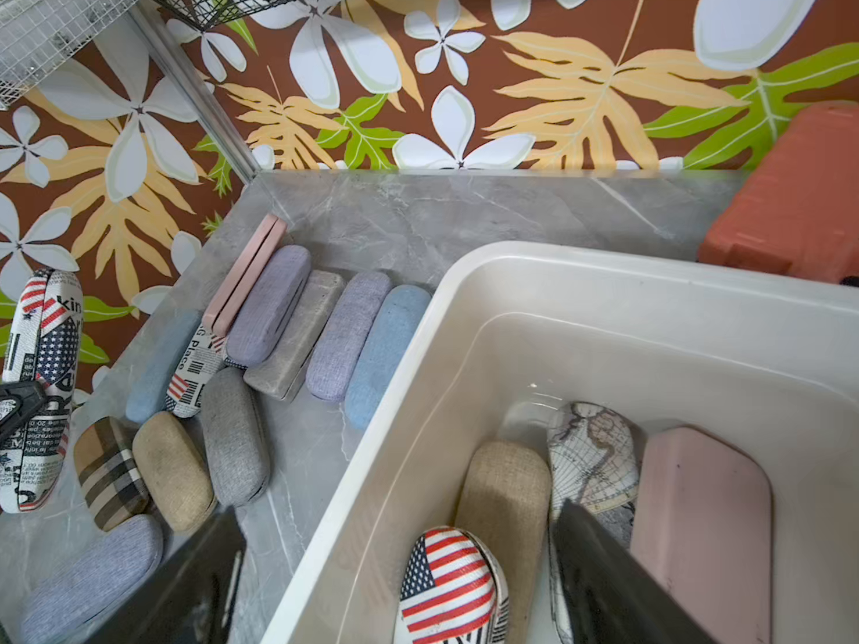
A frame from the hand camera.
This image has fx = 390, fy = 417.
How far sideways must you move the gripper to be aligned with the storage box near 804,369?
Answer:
It's 8.1 in to the right.
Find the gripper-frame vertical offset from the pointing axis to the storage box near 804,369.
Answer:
You'd move 0.9 in down.
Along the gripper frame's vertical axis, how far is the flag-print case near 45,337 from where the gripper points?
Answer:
You'd move 1.9 in down.
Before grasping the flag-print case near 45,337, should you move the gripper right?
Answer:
No
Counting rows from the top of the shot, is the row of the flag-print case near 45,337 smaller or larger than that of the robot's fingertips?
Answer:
The row number is smaller for the flag-print case near 45,337.
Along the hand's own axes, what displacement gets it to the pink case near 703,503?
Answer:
You'd move 7.8 in to the right, 4.8 in down and 4.3 in forward.
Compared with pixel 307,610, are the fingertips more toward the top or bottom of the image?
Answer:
The fingertips are nearer the top of the image than pixel 307,610.
